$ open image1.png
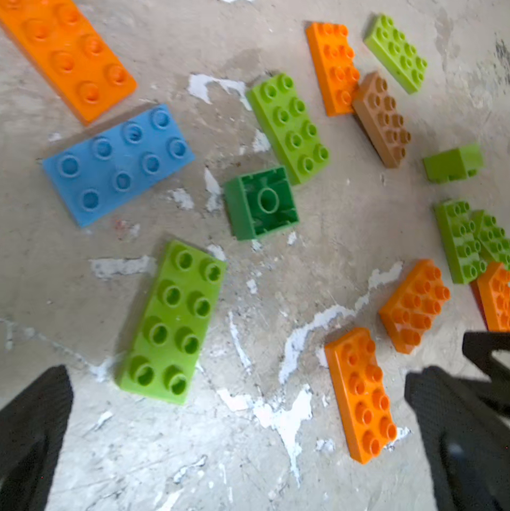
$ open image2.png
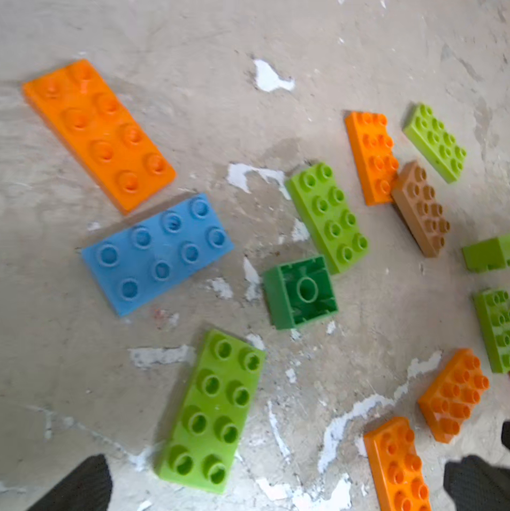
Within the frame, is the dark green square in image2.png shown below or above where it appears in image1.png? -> Below.
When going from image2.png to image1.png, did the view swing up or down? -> Down.
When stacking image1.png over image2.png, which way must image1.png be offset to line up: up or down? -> Down.
